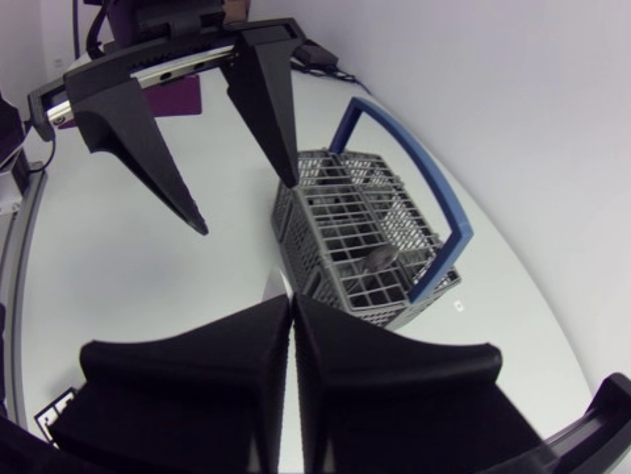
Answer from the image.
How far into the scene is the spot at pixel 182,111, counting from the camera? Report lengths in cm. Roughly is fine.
Looks like 57 cm.

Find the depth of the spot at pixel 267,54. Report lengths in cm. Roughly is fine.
Looks like 13 cm.

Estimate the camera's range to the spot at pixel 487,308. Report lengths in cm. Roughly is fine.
That's 44 cm.

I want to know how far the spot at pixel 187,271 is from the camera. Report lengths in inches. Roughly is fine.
Depth: 14 in.

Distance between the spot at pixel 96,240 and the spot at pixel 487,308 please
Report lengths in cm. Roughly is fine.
Looks like 62 cm.

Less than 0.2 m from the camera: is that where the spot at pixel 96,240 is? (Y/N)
N.

